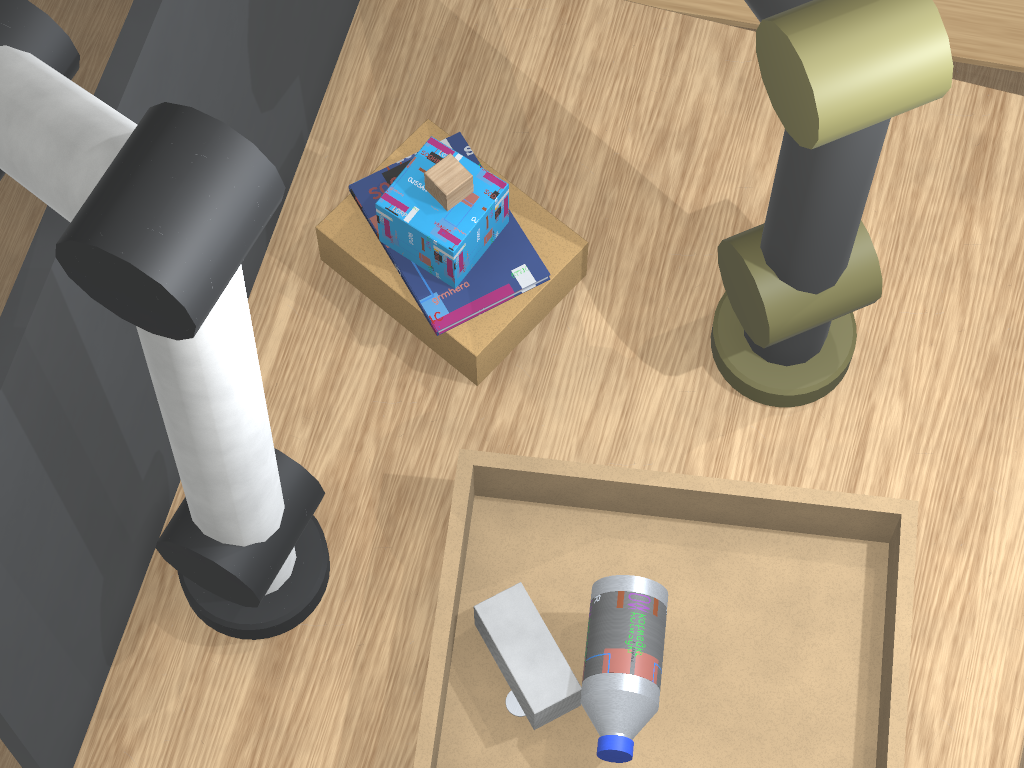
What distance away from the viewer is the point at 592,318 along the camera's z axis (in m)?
2.136

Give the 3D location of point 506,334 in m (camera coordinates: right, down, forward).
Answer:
(-0.005, -0.045, 2.077)

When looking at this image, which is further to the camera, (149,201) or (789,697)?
(789,697)

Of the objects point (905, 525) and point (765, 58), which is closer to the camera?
point (765, 58)

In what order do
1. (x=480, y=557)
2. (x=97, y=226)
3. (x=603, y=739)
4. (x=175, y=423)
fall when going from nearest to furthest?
(x=97, y=226) → (x=175, y=423) → (x=603, y=739) → (x=480, y=557)

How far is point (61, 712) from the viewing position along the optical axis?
74.04 inches

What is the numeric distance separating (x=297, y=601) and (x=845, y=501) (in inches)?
18.96

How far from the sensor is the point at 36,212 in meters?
2.929

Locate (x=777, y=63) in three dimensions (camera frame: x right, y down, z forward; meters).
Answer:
(0.193, -0.233, 1.669)

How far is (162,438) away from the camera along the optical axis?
197.1 cm

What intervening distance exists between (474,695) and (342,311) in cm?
39.2

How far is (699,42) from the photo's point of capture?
2.260 m

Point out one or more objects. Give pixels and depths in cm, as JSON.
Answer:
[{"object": "bottle", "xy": [623, 660], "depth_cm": 190.3}, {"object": "cube", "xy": [448, 182], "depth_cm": 199.3}]

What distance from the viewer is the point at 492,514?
205.3 centimetres

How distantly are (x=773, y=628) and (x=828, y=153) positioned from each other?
1.568ft

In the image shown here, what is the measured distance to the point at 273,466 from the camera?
5.866 ft

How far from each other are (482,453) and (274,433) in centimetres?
21.1

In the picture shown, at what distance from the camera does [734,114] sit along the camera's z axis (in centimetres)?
222.7
